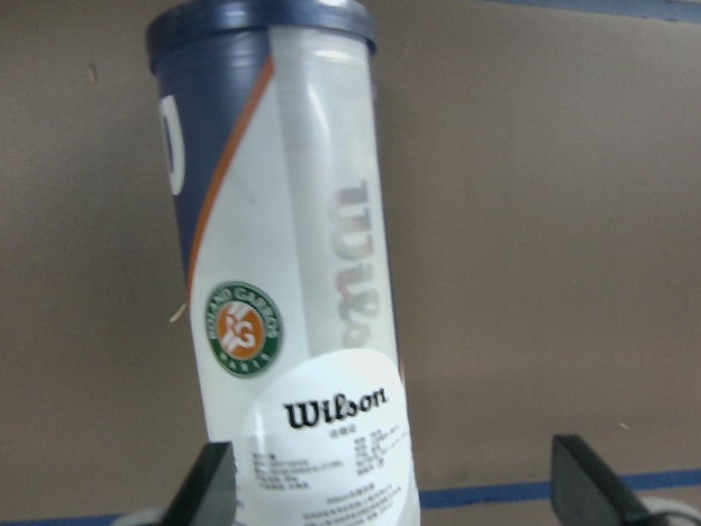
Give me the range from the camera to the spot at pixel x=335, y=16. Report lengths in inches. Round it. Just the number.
6

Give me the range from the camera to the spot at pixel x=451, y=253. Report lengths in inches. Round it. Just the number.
10

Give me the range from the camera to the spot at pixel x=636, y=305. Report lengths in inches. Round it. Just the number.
10

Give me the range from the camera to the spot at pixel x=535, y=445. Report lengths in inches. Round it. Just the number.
10

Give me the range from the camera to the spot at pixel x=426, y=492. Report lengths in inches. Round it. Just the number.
10

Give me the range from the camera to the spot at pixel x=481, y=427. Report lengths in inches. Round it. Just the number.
10

